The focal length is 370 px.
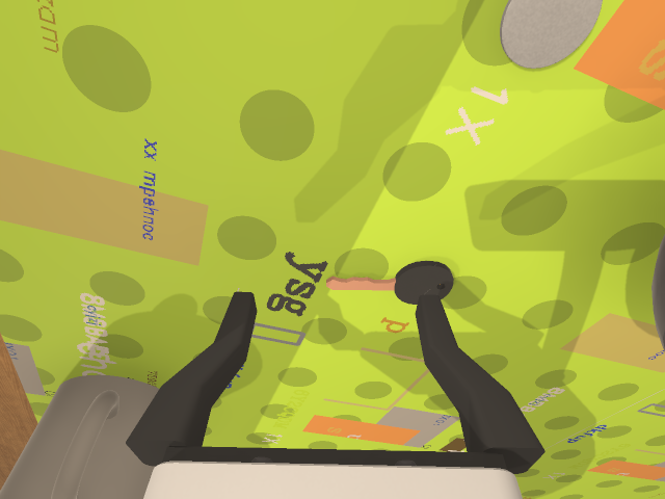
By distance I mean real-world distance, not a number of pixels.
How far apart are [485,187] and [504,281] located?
0.056 m

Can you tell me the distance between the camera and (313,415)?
0.267 meters

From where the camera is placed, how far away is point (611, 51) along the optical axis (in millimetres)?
106

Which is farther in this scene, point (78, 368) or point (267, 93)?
point (78, 368)

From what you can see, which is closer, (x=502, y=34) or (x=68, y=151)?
(x=502, y=34)

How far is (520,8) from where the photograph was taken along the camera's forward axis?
3.84 inches

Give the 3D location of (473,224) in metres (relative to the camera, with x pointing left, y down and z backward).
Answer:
(-0.056, -0.010, -0.149)

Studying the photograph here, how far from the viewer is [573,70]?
0.110m

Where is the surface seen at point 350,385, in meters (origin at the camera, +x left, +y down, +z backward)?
(-0.012, 0.086, -0.238)

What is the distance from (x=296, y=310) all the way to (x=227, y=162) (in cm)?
8.4

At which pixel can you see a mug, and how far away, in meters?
(109,451), 0.202 meters

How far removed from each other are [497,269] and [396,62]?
10.2cm

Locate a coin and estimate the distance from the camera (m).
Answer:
(546, 29), 0.101 m

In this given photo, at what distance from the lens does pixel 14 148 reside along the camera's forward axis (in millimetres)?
126

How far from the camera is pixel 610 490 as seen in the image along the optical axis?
15.45 inches

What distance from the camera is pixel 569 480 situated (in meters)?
0.371

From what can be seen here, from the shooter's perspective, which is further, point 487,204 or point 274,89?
point 487,204

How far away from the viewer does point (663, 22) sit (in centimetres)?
10.2

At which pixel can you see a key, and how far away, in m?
(404, 282), 0.167 m

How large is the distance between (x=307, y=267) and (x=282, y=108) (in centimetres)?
7.1
